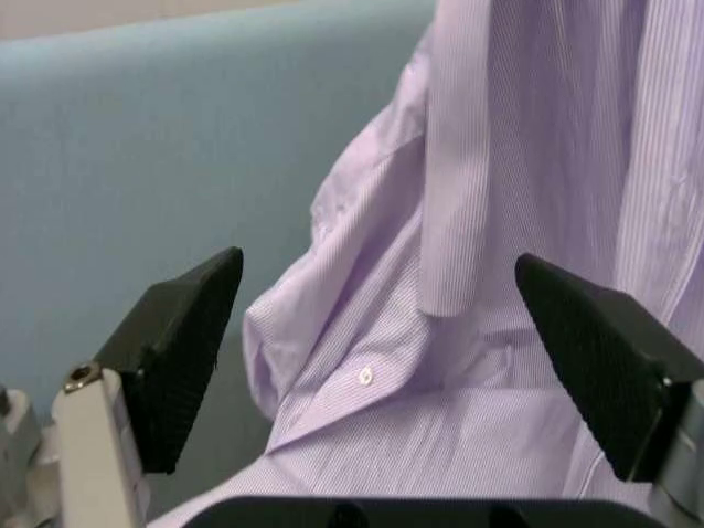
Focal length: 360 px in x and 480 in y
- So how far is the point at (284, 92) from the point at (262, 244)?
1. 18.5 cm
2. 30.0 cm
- 1
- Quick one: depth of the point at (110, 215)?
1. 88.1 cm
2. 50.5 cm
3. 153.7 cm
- 2
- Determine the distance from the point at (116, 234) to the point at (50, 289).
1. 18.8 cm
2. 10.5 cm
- 2
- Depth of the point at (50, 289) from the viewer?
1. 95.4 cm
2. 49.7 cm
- 2
